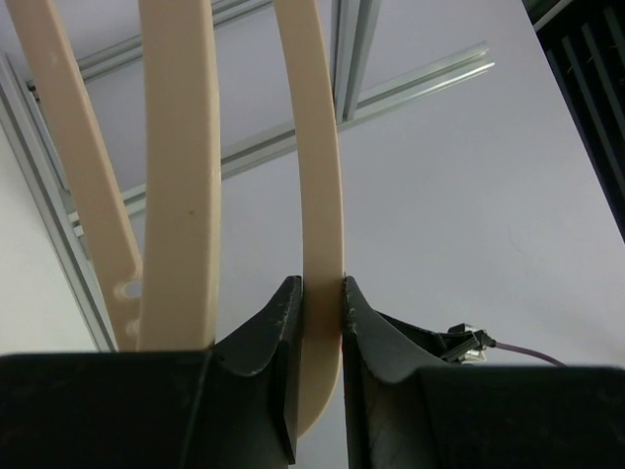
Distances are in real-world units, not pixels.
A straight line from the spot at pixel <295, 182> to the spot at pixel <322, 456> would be 53.6 cm long.
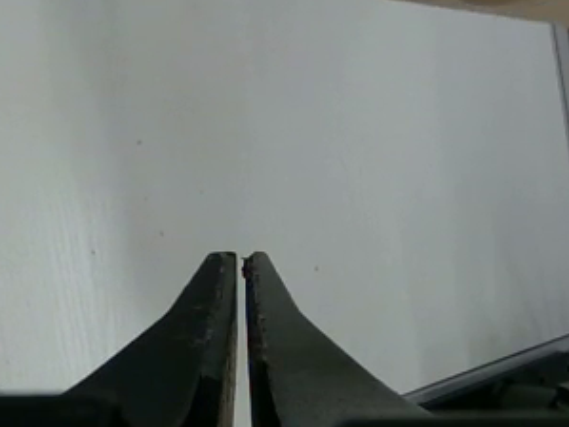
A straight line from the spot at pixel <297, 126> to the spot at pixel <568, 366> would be 35.5 cm long.
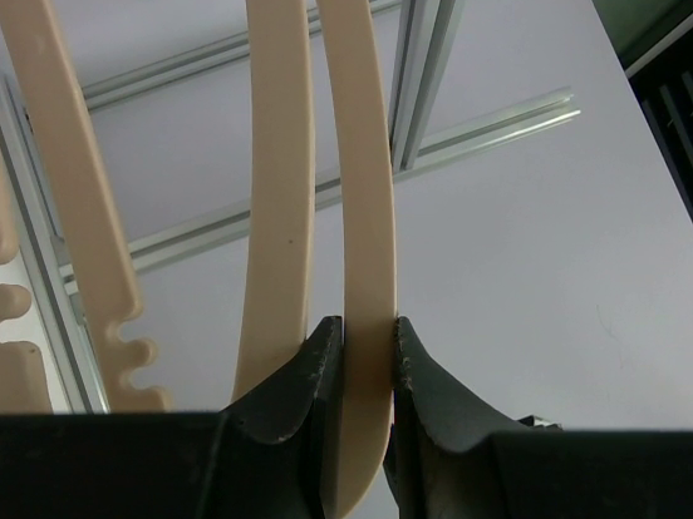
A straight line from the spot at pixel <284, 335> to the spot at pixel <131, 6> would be 67.6 cm long.
